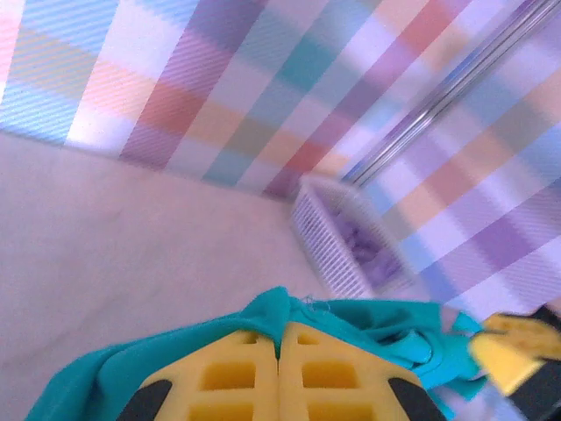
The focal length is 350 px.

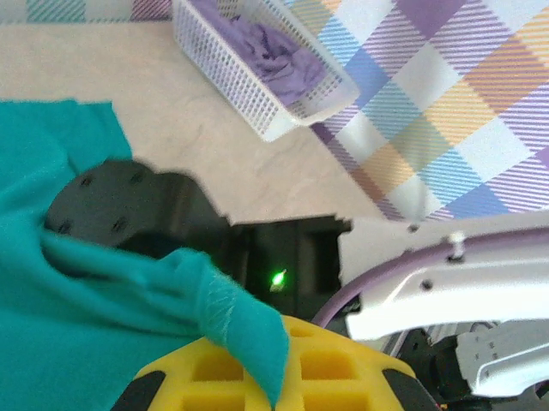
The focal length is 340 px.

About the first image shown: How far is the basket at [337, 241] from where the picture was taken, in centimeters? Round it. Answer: 68
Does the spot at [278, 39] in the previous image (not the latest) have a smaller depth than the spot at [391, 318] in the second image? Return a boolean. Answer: false
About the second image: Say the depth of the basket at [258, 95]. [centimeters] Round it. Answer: 54
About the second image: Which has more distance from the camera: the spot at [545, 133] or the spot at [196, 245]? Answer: spot at [545, 133]
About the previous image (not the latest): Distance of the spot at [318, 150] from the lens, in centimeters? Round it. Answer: 82
